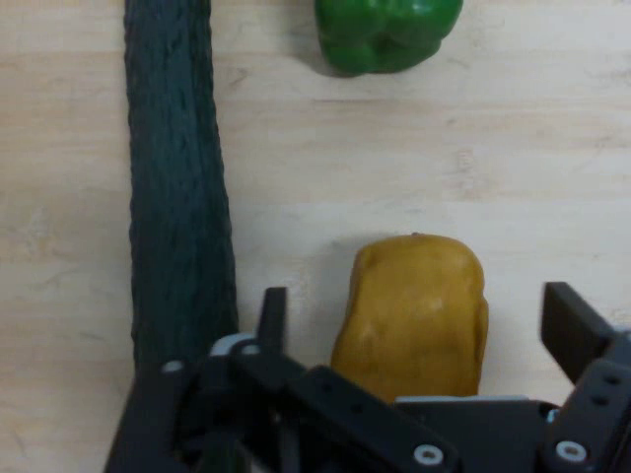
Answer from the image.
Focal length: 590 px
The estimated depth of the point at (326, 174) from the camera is 10.1 in.
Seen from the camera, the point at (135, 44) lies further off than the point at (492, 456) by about 5.6 in.
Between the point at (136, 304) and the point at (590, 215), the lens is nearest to the point at (136, 304).
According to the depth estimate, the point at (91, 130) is 10.3 in from the camera.
